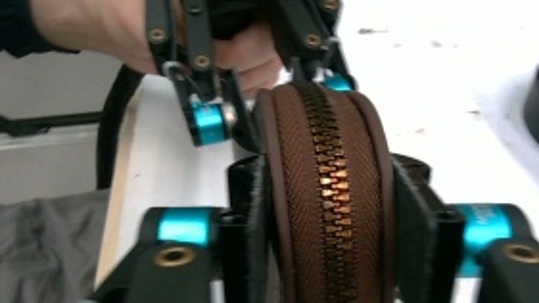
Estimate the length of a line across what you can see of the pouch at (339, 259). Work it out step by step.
Actual span ≈ 2.7 cm
Edges: (279, 265), (393, 254)
Span in the image = √((393 − 279)² + (265 − 254)²) = 115 px
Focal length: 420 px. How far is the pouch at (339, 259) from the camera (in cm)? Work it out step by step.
Depth = focal length × actual span ÷ span in the image = 420 × 2.7 ÷ 115 = 9.9 cm
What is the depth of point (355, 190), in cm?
9.7
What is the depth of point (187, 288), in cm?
6.5
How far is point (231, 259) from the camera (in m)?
0.081
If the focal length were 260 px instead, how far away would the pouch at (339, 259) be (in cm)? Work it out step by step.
Depth = focal length × actual span ÷ span in the image = 260 × 2.7 ÷ 115 = 6.1 cm
